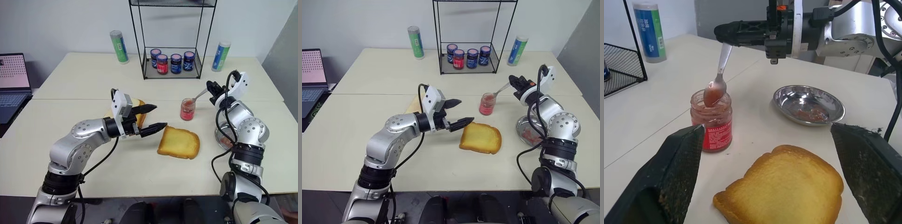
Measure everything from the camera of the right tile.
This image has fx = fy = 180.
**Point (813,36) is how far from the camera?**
Approximately 22.2cm.

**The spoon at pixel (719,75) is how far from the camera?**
Approximately 24.4cm.

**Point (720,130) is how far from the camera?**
Approximately 24.6cm.

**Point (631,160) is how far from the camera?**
Approximately 24.6cm.

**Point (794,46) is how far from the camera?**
Approximately 22.6cm.

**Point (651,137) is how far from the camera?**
Approximately 28.2cm.

